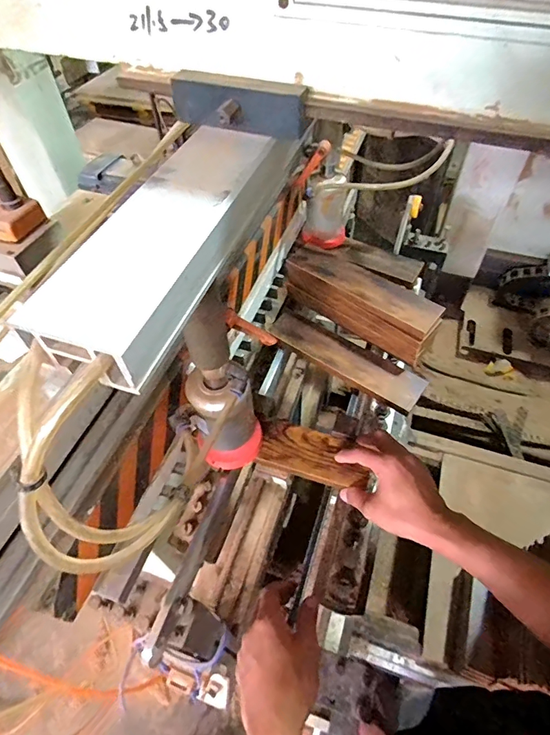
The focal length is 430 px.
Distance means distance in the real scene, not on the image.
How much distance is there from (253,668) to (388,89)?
50.9 cm

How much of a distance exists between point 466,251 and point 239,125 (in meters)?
1.679

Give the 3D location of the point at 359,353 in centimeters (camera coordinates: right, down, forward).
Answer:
(13.0, -2.1, 63.9)

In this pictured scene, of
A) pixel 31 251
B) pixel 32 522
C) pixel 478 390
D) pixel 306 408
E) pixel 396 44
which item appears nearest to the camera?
pixel 32 522

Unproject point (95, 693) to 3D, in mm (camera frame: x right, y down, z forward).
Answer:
(-476, 864, 1178)

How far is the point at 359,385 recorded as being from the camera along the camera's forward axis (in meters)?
0.608

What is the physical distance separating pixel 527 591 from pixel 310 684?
8.45 inches

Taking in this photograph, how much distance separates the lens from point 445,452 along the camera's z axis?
1.313m

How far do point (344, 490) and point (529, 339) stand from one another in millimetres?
1662

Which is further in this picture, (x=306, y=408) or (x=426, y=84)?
(x=306, y=408)

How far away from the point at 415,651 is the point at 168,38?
48.26 inches

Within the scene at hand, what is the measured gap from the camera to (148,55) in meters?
0.358

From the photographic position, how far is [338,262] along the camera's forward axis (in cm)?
67.6

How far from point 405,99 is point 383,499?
378 millimetres

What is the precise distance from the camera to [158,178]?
30.7cm

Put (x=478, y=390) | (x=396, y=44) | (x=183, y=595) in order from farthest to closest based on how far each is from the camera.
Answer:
(x=478, y=390) → (x=183, y=595) → (x=396, y=44)

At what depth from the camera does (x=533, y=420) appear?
5.485ft

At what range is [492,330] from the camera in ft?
6.214

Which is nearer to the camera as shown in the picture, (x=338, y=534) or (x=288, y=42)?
(x=288, y=42)

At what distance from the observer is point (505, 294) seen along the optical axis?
6.163 feet

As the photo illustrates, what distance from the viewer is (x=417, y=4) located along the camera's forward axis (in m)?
0.272

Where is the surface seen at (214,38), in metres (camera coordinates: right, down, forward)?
(-0.048, -0.262, 0.334)

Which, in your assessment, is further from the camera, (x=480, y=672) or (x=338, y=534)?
(x=480, y=672)
